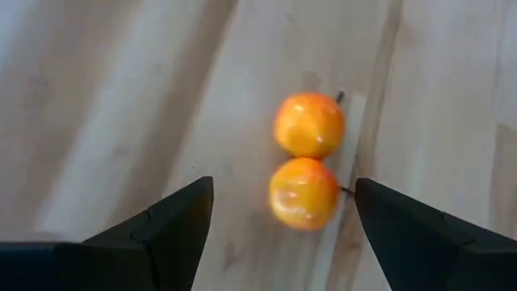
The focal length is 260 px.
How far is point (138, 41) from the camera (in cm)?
12.8
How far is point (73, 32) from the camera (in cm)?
12.2
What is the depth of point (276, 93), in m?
0.140
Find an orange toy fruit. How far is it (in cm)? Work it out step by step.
Position in the image: (304, 187)
Edge pixels: (295, 228), (312, 159)
Apparent size = √((312 - 295)² + (228 - 159)²) = 71 px
Physical size ≈ 3.0 cm
Depth = focal length · physical size / apparent size = 260 · 3.0 / 71 = 11.0 cm
